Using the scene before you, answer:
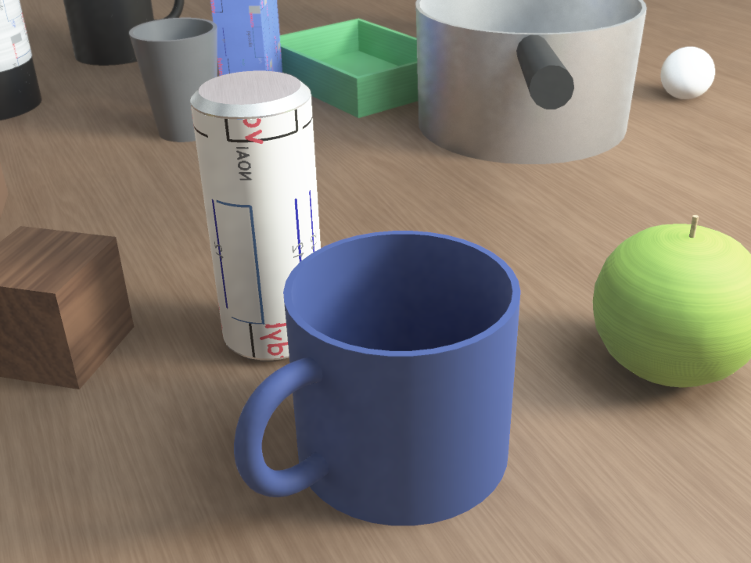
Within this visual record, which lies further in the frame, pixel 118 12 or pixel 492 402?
pixel 118 12

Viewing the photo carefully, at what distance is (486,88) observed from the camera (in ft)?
2.005

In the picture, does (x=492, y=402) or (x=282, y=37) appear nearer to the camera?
(x=492, y=402)

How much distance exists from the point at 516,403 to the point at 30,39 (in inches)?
30.15

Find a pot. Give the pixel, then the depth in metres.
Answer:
(493, 88), 0.609 metres

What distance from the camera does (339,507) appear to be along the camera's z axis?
1.141ft

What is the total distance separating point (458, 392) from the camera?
0.312m

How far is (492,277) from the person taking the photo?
35.8cm

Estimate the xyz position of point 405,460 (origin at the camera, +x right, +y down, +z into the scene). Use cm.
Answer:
(1.1, 6.6, 32.3)

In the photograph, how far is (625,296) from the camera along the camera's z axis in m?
0.384

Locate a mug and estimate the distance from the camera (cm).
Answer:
(393,404), 31.0 cm

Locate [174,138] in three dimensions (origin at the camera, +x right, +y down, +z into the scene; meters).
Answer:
(-0.158, -0.112, 0.683)

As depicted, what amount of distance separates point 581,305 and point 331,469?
7.68 inches

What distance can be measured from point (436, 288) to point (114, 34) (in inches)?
23.23

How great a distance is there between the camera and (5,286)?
39.7 centimetres

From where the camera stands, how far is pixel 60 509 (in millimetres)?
353

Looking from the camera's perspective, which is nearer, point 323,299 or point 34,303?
point 323,299

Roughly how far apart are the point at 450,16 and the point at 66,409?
1.527ft

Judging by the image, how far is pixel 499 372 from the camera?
1.062 ft
